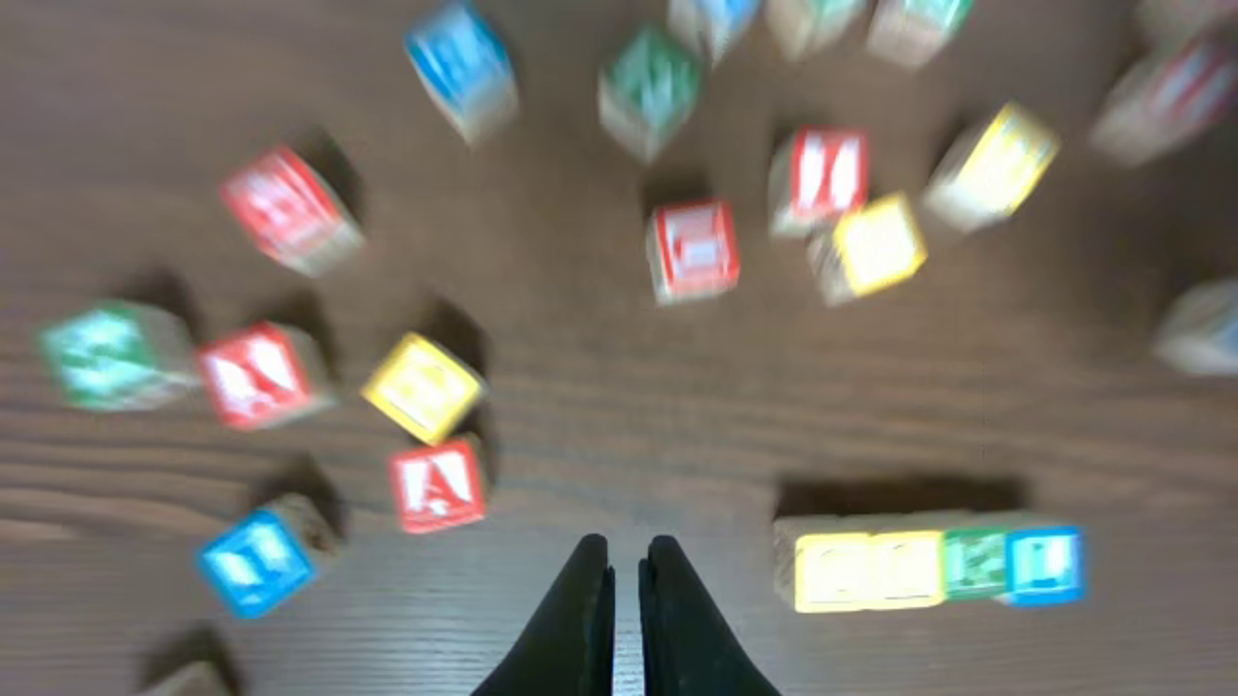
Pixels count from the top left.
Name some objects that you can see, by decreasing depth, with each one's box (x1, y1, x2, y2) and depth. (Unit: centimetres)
- yellow letter block: [959, 104, 1058, 215], 26.4 cm
- yellow letter block: [809, 193, 927, 305], 25.6 cm
- green letter block: [944, 528, 1006, 601], 25.5 cm
- yellow letter block: [869, 532, 946, 609], 25.1 cm
- green letter block: [600, 27, 702, 162], 24.9 cm
- yellow letter block: [795, 534, 872, 613], 24.7 cm
- yellow letter block: [362, 334, 486, 445], 23.5 cm
- green letter block: [43, 302, 197, 410], 22.4 cm

